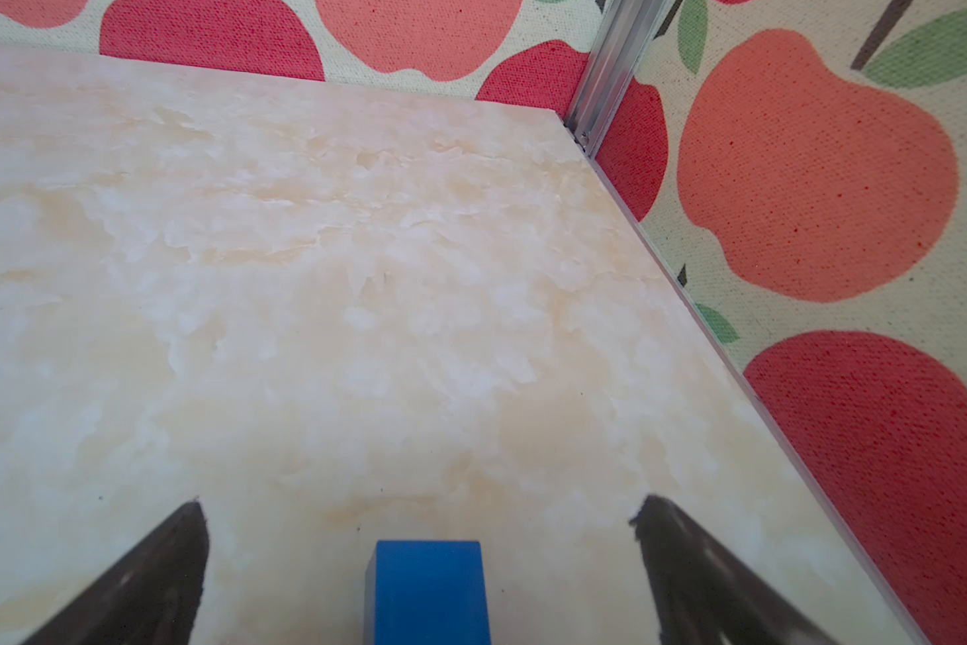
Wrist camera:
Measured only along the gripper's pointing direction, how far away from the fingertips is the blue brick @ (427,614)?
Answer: Roughly 0.7 centimetres.
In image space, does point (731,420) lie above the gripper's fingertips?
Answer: Yes.
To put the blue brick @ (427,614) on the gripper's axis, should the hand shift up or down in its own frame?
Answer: Down.
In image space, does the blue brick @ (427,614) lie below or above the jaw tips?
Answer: Below.
